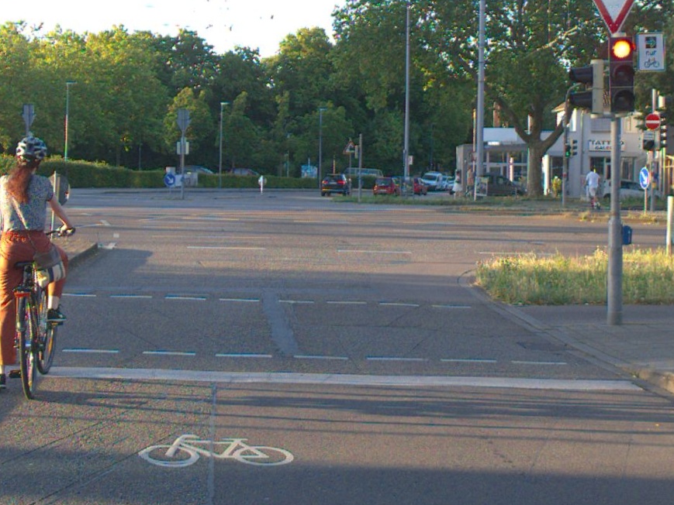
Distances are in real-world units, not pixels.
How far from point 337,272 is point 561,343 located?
7595mm

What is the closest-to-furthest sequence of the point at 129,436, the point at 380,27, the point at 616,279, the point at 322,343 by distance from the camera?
1. the point at 129,436
2. the point at 322,343
3. the point at 616,279
4. the point at 380,27

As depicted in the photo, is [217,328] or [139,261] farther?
[139,261]

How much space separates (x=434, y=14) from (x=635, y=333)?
5214 centimetres

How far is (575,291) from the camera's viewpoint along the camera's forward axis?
17.2 meters

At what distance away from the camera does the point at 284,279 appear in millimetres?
18462

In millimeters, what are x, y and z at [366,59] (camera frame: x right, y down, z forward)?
(1660, -10428, 70634)

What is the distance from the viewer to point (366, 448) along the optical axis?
7.60 meters

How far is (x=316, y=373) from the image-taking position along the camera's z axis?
10.3 meters

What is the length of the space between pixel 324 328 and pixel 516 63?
5388cm

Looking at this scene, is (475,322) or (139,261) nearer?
(475,322)

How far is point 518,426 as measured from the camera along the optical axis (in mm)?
8212

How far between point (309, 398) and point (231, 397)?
561 mm

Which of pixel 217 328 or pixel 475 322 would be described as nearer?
pixel 217 328

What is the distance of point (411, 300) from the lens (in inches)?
649

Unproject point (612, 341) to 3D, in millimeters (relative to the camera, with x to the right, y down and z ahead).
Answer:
(2814, 859, 13037)

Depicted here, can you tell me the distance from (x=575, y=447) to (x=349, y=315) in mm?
7056

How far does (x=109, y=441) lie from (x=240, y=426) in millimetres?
878

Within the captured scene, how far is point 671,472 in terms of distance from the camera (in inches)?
280

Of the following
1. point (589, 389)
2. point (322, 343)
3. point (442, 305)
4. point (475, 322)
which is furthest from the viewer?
point (442, 305)

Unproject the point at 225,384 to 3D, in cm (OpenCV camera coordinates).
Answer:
(-86, 97, 970)

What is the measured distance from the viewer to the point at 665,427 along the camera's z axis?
8.47 metres

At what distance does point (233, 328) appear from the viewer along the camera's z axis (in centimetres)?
1315
